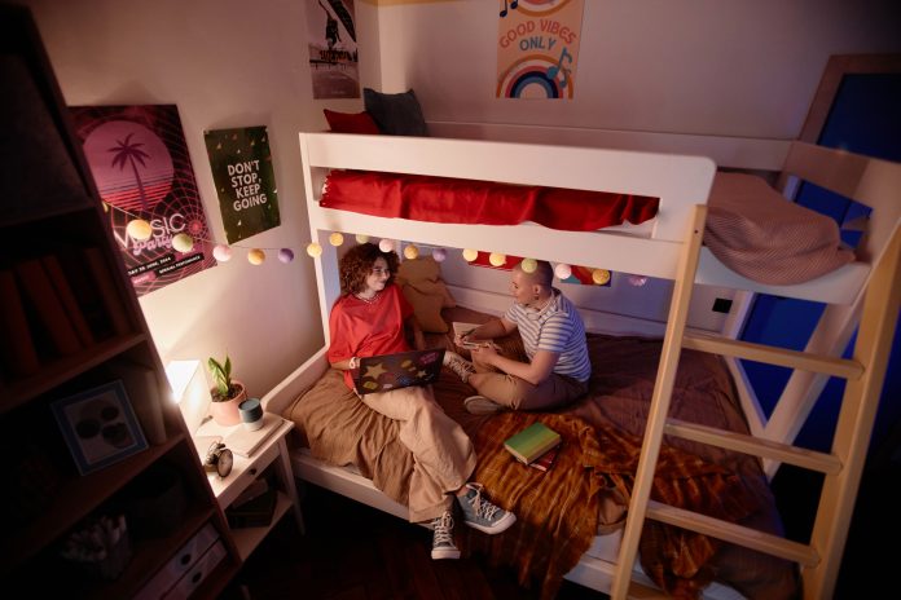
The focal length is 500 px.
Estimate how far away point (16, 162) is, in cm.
107.0
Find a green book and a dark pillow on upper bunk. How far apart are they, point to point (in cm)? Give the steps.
Green book: at (532, 442), depth ≈ 186.2 cm
Dark pillow on upper bunk: at (395, 113), depth ≈ 237.1 cm
Offset in the image plane ≈ 154.0 cm
Depth offset = 237.1 - 186.2 = 50.9 cm
Straight-line distance = √(offset in the image plane² + depth offset²) = √(154.0² + 50.9²) = 162.2 cm
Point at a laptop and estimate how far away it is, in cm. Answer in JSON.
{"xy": [398, 370], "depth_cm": 191.8}
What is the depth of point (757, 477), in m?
1.781
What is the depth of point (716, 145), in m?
2.325
